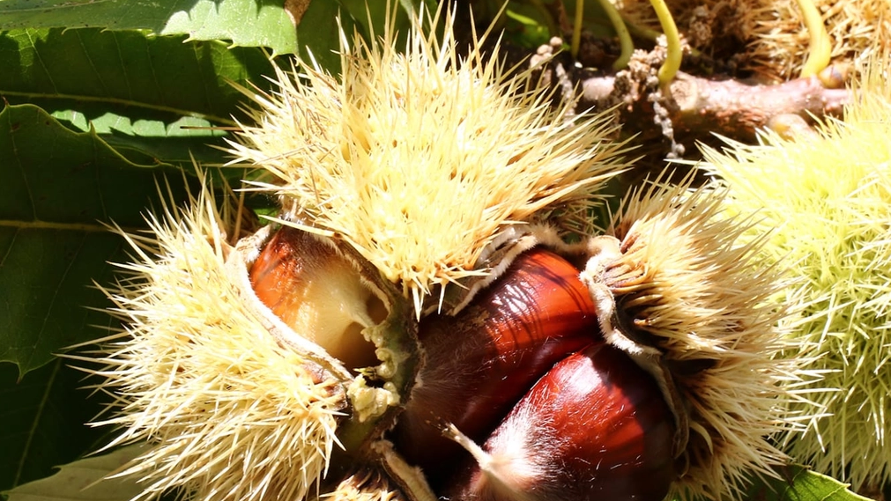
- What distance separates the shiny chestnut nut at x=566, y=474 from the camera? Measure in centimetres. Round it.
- ~14 cm.
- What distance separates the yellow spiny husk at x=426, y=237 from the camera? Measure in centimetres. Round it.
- ~14 cm.
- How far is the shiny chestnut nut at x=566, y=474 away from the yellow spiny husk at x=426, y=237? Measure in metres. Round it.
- ~0.03 m.
